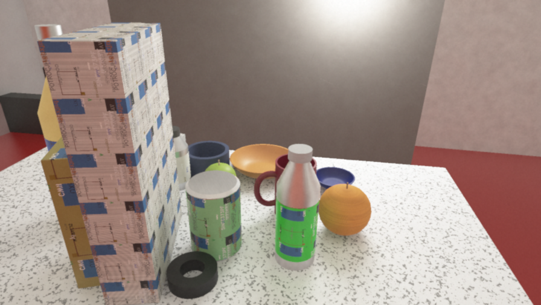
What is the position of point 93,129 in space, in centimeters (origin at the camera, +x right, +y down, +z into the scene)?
(-16.5, -2.1, 32.2)

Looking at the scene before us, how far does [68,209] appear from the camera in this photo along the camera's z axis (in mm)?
390

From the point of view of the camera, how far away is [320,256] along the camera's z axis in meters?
0.498

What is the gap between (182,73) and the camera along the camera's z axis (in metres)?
1.086

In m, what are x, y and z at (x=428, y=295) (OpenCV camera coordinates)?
(0.200, 0.180, 0.437)

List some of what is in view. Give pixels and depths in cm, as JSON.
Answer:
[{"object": "bottle", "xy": [297, 210], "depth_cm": 43.1}, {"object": "bowl", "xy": [334, 177], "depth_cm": 70.3}]

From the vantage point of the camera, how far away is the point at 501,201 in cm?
218.5

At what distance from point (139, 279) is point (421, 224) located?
43.7 cm

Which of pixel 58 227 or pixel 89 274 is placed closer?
pixel 89 274

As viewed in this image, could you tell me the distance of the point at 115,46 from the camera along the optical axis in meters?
0.293

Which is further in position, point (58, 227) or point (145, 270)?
point (58, 227)

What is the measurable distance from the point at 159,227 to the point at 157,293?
77mm

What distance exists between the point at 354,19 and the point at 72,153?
0.826m

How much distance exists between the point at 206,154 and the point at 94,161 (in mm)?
426

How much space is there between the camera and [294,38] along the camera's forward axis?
98.7cm

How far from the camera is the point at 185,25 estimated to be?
1022 mm

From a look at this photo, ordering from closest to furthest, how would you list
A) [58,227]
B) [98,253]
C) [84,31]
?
[84,31], [98,253], [58,227]

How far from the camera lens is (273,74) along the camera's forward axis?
1040 millimetres
